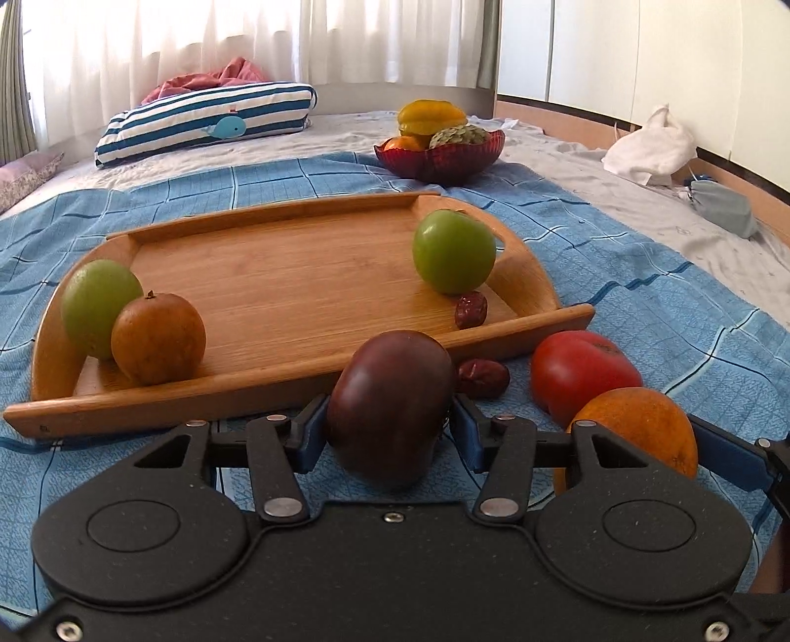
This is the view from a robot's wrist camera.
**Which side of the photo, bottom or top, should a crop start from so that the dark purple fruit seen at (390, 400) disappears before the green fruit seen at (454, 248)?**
bottom

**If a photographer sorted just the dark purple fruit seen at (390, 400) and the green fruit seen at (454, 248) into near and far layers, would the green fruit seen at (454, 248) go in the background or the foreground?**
the background

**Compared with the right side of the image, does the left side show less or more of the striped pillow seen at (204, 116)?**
more

